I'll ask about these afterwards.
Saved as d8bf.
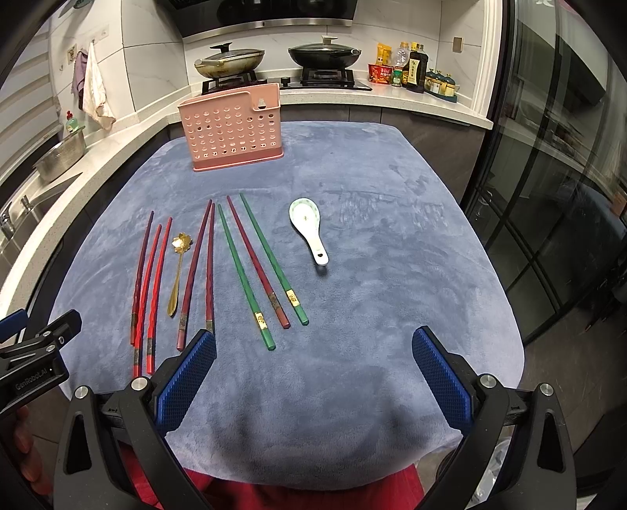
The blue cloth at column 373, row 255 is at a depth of 28 cm.
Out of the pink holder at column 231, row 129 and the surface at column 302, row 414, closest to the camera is the surface at column 302, row 414.
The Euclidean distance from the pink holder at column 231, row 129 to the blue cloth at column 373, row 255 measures 33 cm.
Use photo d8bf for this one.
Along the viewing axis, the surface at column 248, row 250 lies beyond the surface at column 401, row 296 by 4 cm.
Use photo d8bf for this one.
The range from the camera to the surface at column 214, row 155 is 40 cm.
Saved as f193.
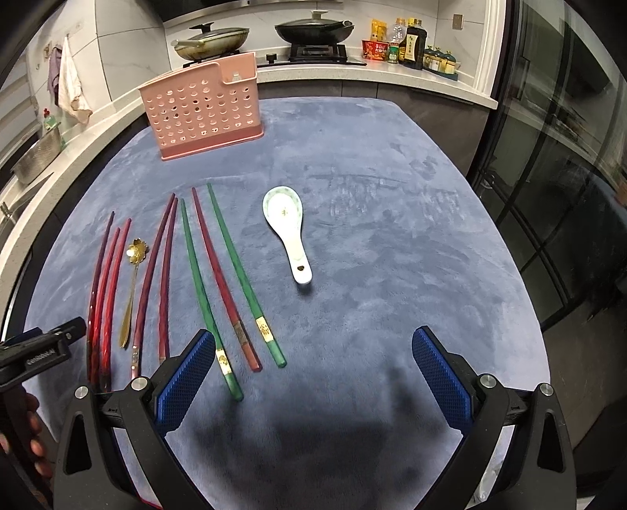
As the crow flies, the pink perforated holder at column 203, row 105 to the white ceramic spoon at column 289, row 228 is 25 cm.
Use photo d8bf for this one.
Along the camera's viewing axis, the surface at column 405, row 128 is 78 cm out.
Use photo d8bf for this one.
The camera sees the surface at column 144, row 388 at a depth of 6 cm.
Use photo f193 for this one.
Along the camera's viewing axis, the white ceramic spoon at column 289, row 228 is 22 cm out.
